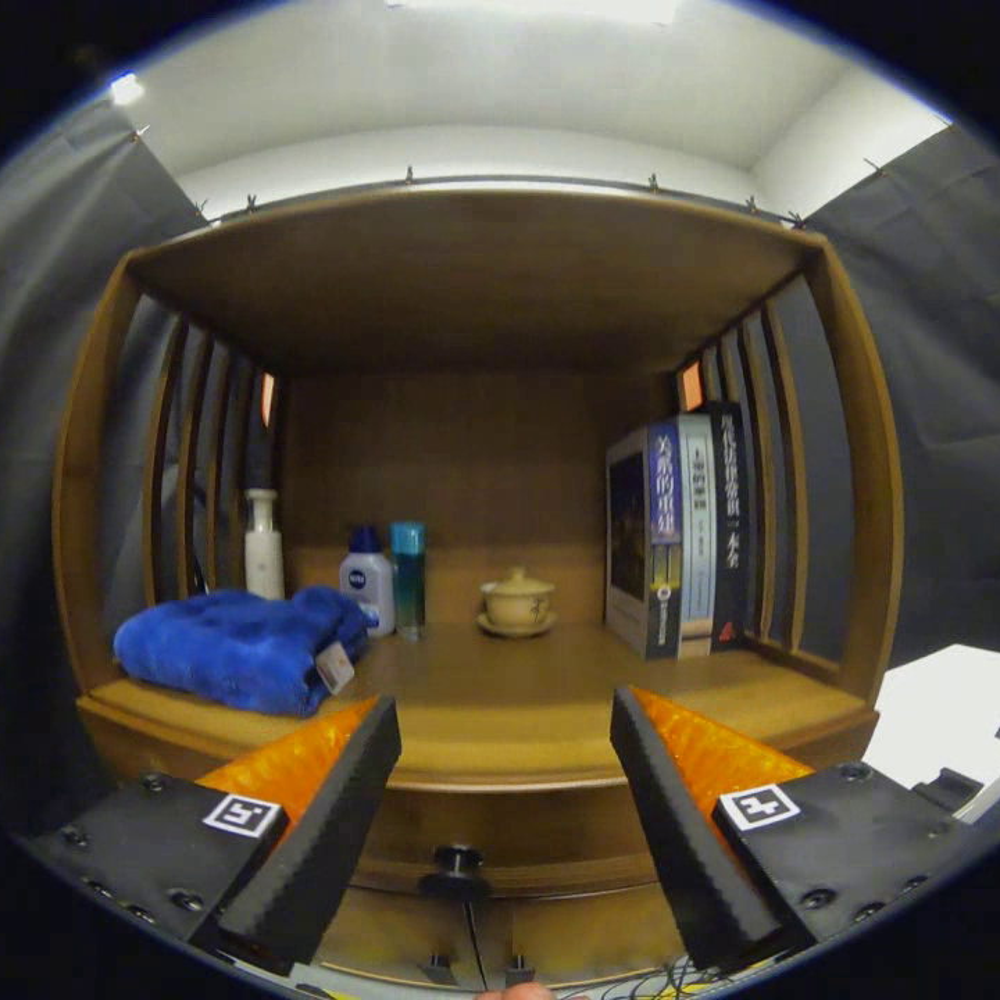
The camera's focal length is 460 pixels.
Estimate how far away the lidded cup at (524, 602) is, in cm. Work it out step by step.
Actual size ≈ 7.7 cm
Opposite edges: (481, 602), (552, 602)
Size in the image = 552 - 481 = 71 px
Depth = focal length · actual size / size in the image = 460 · 7.7 / 71 = 49.9 cm
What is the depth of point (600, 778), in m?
0.198
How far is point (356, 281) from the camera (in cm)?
32.9
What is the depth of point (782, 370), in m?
0.335
